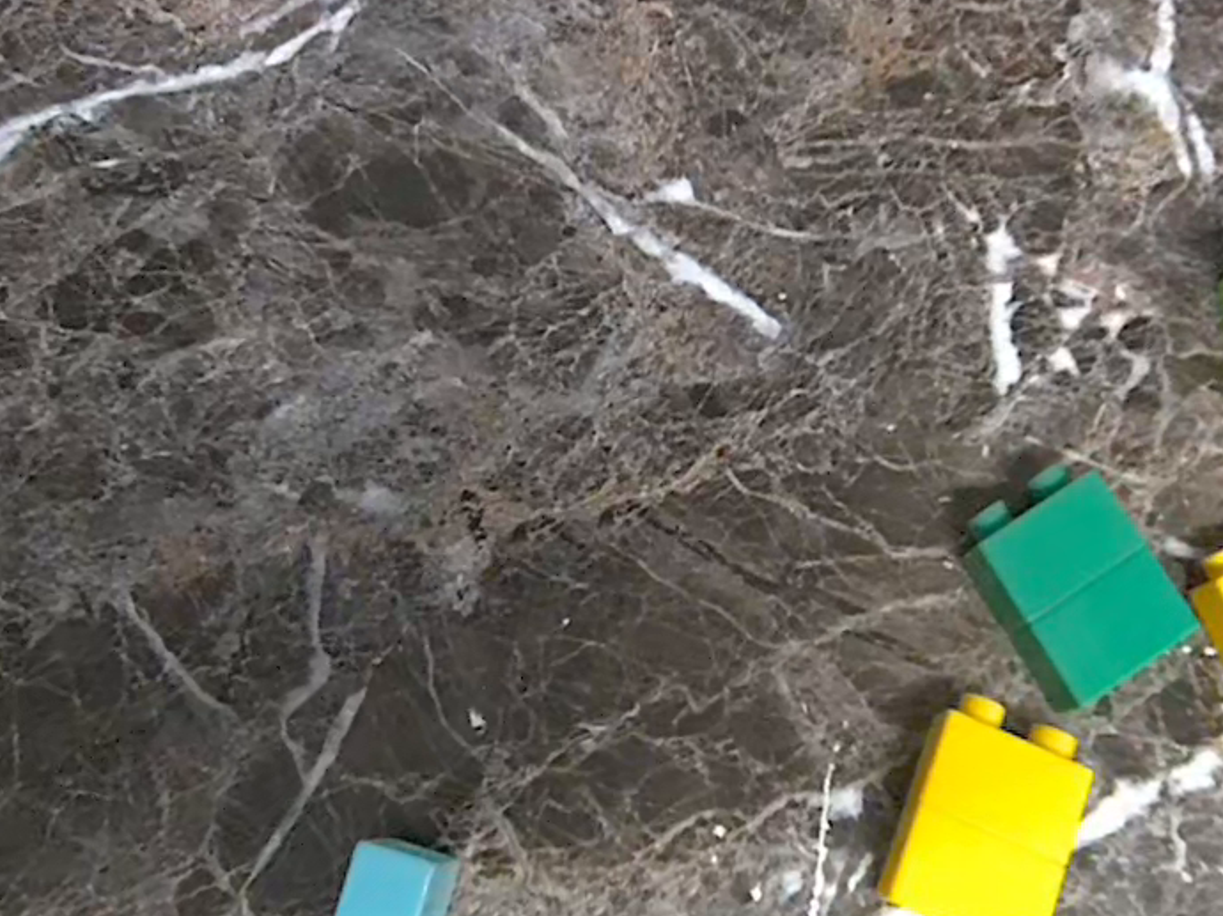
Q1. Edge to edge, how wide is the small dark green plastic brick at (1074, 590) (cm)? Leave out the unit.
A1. 3.6

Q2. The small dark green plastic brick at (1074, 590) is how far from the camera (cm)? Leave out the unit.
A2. 25.3

